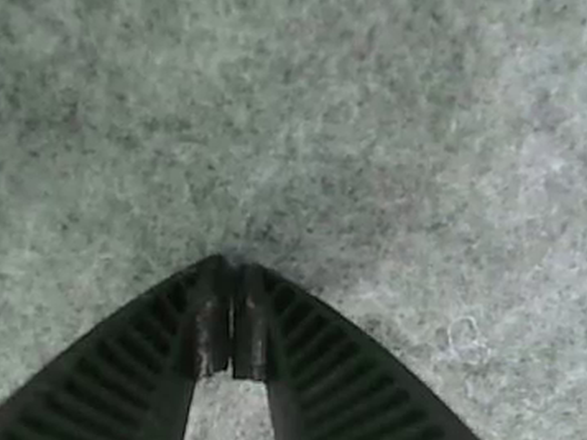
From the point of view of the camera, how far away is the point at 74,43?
0.421 ft

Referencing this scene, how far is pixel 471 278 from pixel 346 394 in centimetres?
6.2

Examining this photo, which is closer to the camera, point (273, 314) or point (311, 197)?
point (273, 314)

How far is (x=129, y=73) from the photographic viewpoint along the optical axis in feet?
0.430

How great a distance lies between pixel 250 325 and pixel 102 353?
25 millimetres

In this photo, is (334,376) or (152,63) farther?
(152,63)

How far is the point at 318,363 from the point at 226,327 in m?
0.022

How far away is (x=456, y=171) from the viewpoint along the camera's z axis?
0.146 meters

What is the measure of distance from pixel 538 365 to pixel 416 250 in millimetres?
39

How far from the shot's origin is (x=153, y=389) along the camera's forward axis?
0.101 meters

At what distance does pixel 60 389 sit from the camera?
9.7 centimetres

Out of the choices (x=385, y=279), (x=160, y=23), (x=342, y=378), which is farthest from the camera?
(x=385, y=279)

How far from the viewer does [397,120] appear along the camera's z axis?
141mm

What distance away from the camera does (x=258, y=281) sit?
0.125 meters

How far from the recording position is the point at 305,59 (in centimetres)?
13.5

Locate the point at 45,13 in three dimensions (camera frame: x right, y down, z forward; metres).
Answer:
(-0.043, -0.036, 0.126)

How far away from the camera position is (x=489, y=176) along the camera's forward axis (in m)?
0.148

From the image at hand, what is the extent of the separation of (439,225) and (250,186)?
0.039 meters

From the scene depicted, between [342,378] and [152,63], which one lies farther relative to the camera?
[152,63]

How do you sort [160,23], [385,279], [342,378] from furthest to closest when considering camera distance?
[385,279] > [160,23] > [342,378]

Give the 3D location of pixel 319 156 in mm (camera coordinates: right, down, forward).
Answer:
(5, -12, 141)

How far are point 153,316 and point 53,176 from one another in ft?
0.125

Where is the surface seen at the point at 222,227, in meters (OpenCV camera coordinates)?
(-0.014, 0.001, 0.143)
